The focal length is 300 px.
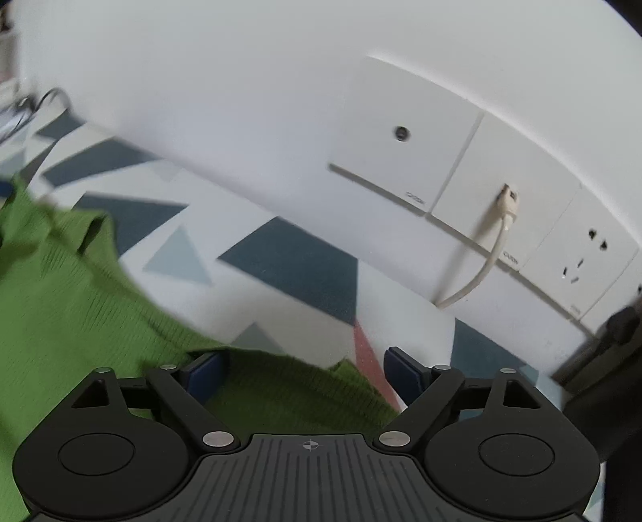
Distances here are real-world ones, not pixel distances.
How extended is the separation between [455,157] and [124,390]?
0.214 meters

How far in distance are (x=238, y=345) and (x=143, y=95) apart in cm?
29.3

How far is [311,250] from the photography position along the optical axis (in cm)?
23.7

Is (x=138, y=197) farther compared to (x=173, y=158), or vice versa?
(x=173, y=158)

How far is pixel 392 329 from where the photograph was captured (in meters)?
0.203

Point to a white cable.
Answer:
(493, 260)

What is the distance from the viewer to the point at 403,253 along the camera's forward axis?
232mm

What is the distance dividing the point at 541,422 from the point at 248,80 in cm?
27.0

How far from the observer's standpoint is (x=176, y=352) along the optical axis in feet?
0.500

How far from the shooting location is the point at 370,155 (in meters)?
0.197

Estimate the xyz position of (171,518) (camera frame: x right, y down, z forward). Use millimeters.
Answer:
(-21, 37, 32)

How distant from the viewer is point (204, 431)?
0.058 m

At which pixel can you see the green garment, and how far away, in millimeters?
[60, 305], 137 millimeters

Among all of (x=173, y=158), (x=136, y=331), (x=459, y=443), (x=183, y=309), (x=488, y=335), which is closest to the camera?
(x=459, y=443)

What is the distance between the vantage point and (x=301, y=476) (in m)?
0.045

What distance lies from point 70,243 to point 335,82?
224 millimetres

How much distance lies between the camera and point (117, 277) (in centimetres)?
17.0

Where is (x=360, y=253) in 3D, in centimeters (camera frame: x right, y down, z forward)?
(4.5, -2.1, 24.9)

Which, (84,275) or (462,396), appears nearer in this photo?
(462,396)
